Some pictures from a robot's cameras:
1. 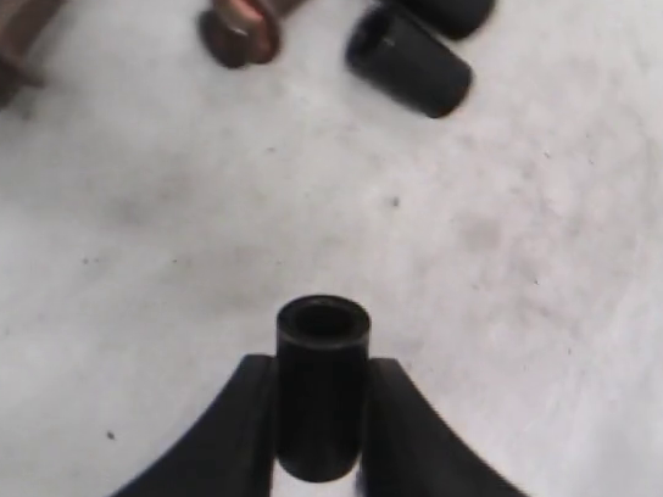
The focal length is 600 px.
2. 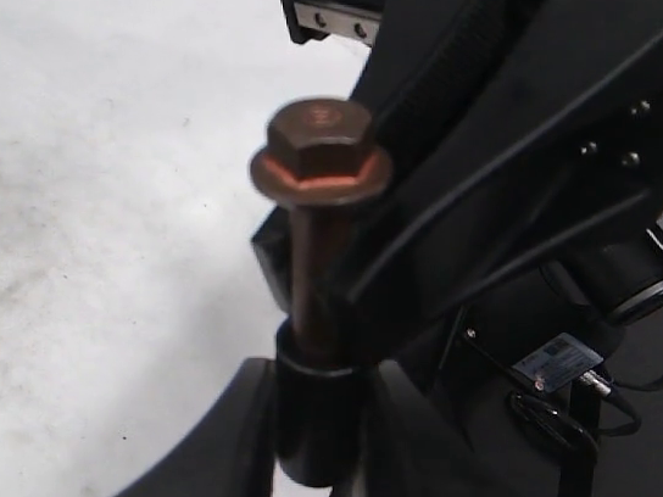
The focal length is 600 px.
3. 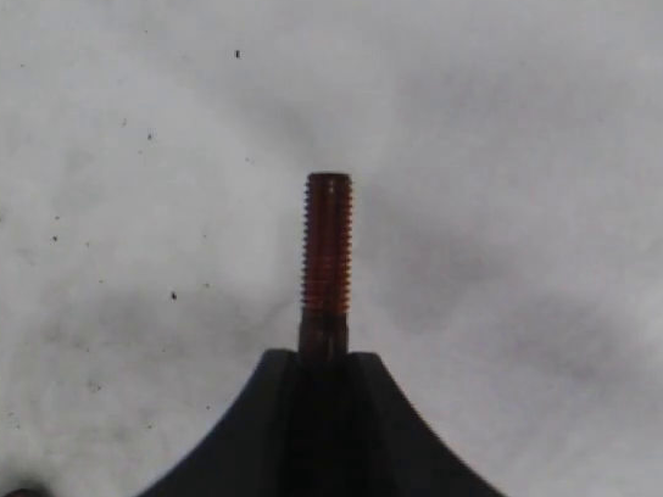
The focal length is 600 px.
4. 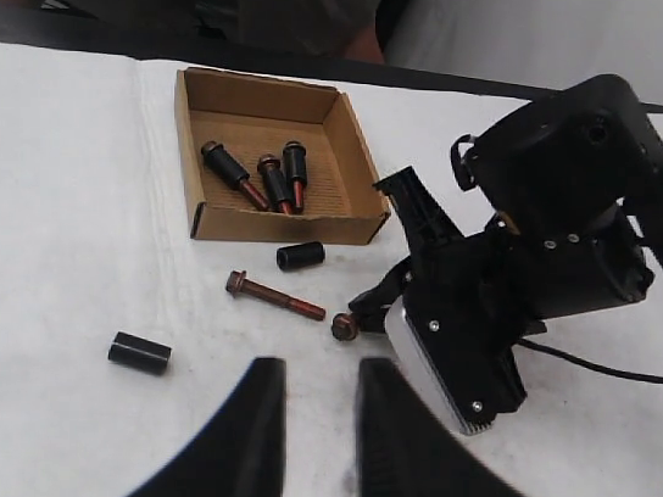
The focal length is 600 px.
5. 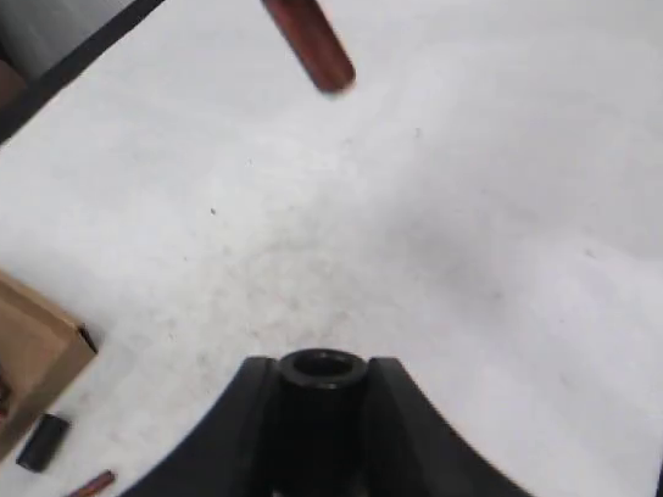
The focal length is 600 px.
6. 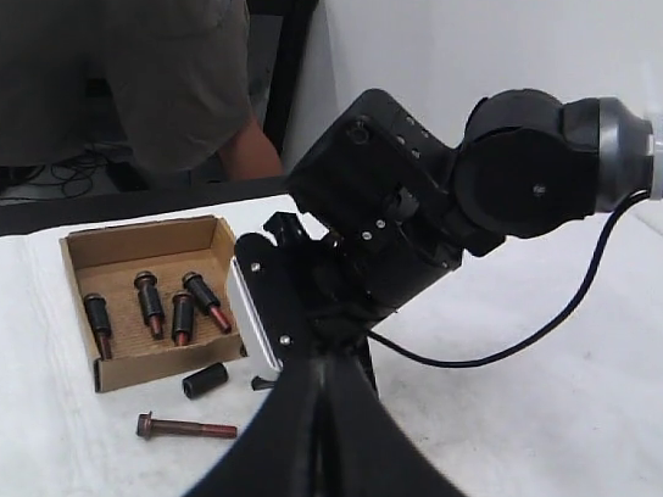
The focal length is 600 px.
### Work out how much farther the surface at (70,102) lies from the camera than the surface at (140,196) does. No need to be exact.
About 37 centimetres.

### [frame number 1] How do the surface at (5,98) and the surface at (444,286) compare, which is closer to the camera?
The surface at (5,98) sits closer.

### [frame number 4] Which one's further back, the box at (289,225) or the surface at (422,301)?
I think the box at (289,225).

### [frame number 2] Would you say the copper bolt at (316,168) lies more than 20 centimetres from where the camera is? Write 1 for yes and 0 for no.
0

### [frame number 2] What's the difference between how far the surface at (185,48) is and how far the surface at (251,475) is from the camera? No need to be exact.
Estimated 51 centimetres.

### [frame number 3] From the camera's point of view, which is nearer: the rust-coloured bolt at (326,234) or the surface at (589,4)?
The rust-coloured bolt at (326,234) is nearer.

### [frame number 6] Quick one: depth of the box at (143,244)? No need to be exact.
Maybe 58 centimetres.

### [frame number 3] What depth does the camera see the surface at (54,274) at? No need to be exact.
Estimated at 18 centimetres.

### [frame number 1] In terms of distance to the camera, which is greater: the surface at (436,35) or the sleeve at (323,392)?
The more distant is the surface at (436,35).

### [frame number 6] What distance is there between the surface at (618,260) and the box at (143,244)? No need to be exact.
Somewhere around 58 centimetres.

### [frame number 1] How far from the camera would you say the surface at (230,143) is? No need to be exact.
About 14 centimetres.

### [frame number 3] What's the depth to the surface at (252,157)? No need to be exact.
16 centimetres, roughly.

